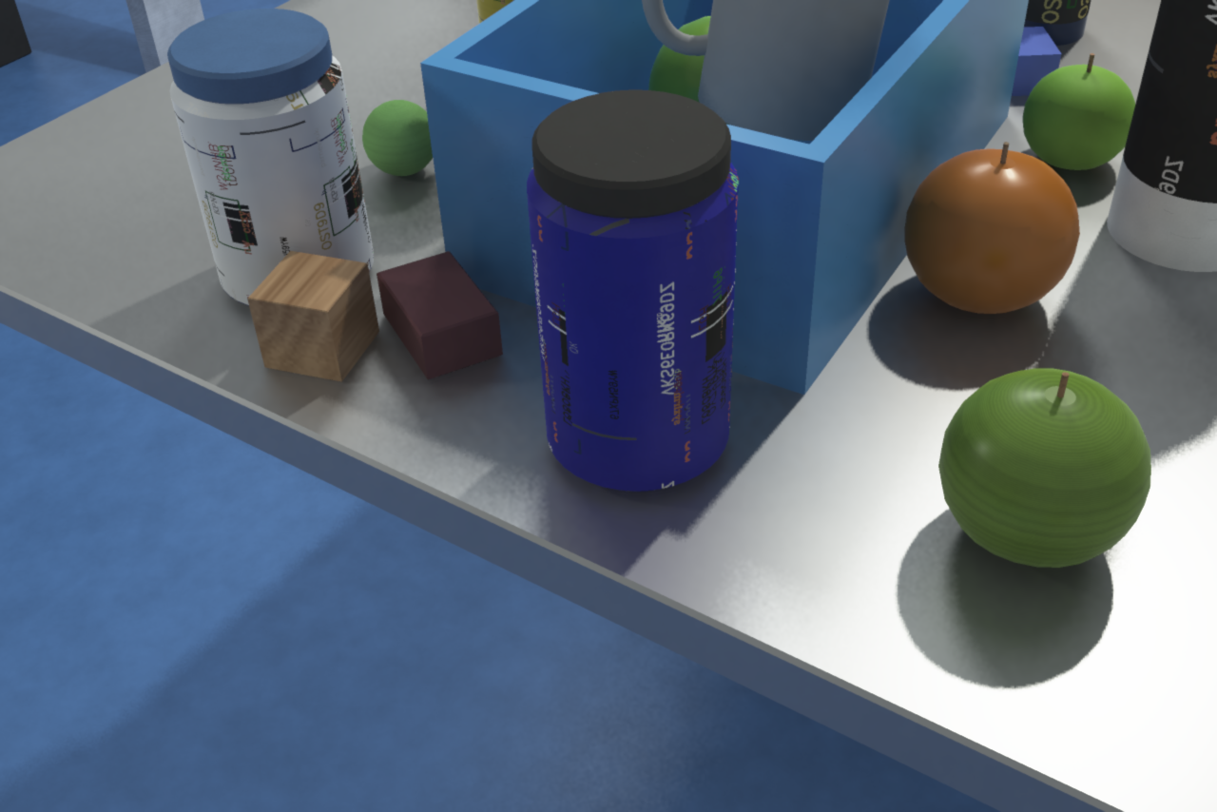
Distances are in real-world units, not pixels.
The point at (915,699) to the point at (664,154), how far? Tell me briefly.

approx 21.5 centimeters

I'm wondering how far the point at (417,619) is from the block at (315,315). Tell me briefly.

Roughly 102.2 centimeters.

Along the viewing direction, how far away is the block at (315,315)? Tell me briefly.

About 59.7 centimeters.

